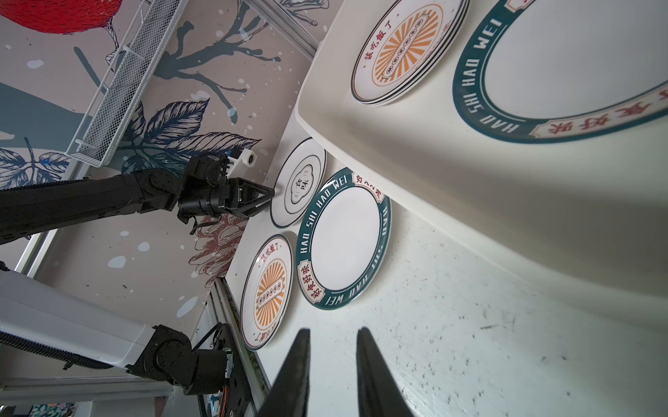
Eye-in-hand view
In the approach direction, what's the distance between the fingertips and the plate at 265,297? Give it in millimeters.
245 mm.

Say whether the arm needs to shift left or right to align with the plate at 265,297.
Confirmed: left.

